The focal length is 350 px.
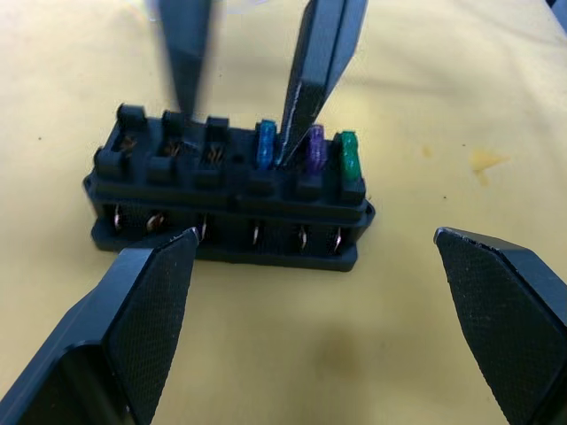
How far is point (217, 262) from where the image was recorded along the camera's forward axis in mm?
131

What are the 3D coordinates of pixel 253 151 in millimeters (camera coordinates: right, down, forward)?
(-10, -21, 121)

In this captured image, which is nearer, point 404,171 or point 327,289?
point 327,289

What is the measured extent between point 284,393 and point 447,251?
6.4cm

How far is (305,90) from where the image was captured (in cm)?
10.4

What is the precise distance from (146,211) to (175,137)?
1.10 inches

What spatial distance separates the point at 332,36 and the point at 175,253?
7.3 cm

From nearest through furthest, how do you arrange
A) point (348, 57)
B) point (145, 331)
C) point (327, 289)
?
point (145, 331)
point (348, 57)
point (327, 289)

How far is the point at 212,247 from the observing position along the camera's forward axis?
123mm

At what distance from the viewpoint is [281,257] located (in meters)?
0.124

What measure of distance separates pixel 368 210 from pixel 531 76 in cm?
17.7

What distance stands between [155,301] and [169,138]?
2.67 inches

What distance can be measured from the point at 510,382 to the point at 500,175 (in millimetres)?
127

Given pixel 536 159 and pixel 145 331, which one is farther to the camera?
pixel 536 159

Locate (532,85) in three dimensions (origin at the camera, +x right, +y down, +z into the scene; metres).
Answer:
(0.157, -0.080, 0.217)

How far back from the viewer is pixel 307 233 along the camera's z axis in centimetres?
12.0

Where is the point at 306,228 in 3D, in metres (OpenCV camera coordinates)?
(0.008, 0.006, 0.119)

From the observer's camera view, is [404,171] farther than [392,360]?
Yes

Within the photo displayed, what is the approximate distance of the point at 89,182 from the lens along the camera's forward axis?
0.379 feet

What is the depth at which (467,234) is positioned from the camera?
9.3 cm

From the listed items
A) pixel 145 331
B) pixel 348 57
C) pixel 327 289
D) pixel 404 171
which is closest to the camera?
pixel 145 331

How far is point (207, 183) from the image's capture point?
0.111 meters

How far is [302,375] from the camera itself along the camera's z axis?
0.110m
